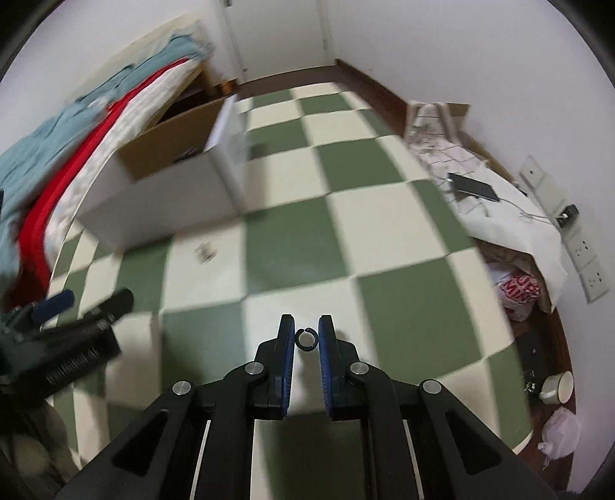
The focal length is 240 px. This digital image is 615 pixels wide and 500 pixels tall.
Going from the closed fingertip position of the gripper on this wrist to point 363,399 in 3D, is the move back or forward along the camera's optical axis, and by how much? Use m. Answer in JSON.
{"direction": "back", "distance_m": 0.068}

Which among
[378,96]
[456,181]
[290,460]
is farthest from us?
[378,96]

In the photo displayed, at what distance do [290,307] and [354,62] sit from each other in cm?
203.7

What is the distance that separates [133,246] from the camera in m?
0.203

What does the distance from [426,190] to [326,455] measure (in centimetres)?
21.7

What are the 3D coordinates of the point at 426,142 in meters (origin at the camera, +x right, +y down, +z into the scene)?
(0.353, -0.349, 0.570)

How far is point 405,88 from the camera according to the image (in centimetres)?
92.5

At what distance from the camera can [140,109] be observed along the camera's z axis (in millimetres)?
599

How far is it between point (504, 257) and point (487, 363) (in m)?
0.443

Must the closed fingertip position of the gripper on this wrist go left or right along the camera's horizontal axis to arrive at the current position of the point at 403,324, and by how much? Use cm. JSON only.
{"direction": "right", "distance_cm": 6.0}

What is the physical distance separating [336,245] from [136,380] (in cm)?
19.3

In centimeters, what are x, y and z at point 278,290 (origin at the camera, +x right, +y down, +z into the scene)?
(-1.9, 1.9, 16.0)

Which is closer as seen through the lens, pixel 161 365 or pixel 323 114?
pixel 161 365

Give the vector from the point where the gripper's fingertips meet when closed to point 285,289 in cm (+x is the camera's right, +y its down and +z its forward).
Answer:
(-1.5, -1.8, 3.0)

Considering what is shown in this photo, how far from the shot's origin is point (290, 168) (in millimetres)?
223

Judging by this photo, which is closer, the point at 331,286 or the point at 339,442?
the point at 339,442

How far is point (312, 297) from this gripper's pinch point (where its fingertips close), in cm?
2.8

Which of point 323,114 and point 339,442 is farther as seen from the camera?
point 323,114

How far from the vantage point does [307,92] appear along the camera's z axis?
13.00 inches

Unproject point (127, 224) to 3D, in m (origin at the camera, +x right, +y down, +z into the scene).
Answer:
(-0.169, -0.035, 0.175)

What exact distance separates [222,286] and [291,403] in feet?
0.312

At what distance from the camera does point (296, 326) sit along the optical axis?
0.478ft

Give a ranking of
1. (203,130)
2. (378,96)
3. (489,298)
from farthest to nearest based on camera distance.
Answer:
(378,96) > (203,130) > (489,298)

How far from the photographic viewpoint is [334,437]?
0.108m

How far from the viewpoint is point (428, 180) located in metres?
0.193

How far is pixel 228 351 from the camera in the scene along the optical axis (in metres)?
0.143

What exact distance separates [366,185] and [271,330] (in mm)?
143
